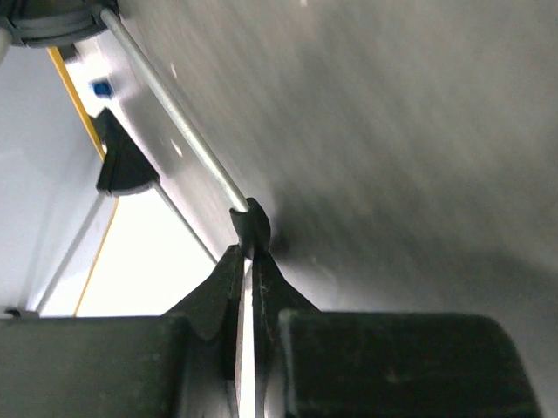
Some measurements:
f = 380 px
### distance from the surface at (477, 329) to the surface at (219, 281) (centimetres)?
approx. 7.8 centimetres

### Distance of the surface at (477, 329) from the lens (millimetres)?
approx. 35 millimetres

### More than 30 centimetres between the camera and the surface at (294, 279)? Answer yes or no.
no

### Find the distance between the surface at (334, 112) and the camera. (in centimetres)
approx. 7.0 centimetres

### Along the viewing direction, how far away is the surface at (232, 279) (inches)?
approx. 4.2 inches

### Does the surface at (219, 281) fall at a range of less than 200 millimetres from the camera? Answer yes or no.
yes

